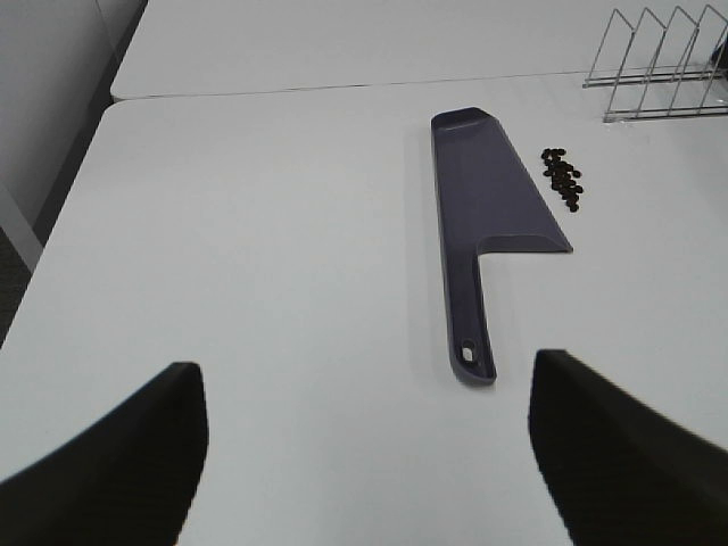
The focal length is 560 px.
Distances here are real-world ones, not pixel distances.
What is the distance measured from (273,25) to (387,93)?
22.1 centimetres

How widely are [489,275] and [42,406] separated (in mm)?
339

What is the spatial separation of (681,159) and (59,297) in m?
0.567

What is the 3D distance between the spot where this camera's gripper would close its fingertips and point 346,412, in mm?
269

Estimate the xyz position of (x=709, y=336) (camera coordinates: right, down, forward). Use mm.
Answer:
(251, 64, 410)

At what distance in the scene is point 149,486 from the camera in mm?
92

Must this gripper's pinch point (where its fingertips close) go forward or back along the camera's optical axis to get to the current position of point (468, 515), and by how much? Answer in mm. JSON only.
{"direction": "forward", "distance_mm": 211}

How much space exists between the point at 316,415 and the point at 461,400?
0.321 feet

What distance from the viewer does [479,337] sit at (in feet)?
1.339

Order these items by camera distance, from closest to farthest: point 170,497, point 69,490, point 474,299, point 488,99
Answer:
point 69,490 → point 170,497 → point 474,299 → point 488,99

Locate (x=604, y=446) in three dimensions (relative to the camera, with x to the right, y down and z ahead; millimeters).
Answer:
(38, 31, 90)

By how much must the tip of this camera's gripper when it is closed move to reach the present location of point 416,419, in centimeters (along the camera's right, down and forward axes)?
(3.6, 8.2, 25.2)

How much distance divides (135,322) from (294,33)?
459 mm

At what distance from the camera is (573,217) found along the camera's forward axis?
494 millimetres

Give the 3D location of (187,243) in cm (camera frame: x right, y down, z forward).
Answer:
(-15.1, -0.4, 48.6)

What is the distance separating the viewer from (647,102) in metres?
0.606

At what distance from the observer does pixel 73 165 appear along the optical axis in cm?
66.9

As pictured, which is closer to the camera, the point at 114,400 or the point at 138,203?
the point at 114,400

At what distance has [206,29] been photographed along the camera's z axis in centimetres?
74.6

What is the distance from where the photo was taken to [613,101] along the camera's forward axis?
60.9 centimetres

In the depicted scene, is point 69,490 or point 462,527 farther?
point 462,527

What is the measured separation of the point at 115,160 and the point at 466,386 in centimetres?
40.8

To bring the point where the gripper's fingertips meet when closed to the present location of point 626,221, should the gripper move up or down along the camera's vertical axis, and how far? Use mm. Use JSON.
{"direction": "up", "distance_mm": 55}

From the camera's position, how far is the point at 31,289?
1.499 ft

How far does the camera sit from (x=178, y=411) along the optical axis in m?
0.103

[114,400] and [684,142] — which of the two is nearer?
[114,400]

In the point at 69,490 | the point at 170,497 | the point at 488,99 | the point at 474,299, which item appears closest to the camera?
the point at 69,490
